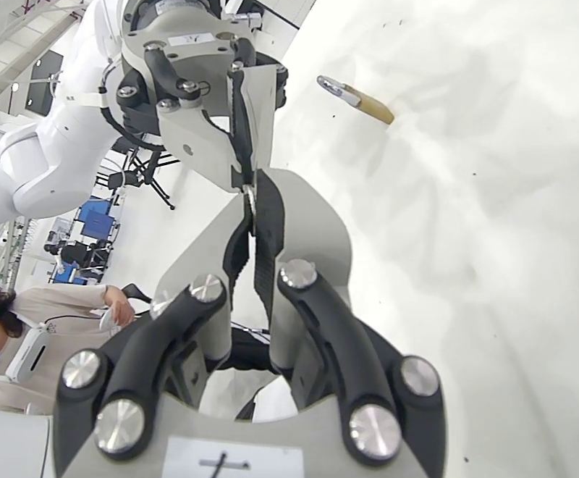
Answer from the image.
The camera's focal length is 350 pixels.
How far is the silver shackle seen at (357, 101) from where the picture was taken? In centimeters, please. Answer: 26.4 centimeters
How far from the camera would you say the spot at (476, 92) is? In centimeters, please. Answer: 22.0 centimeters
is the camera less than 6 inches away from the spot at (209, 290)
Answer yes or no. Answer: yes
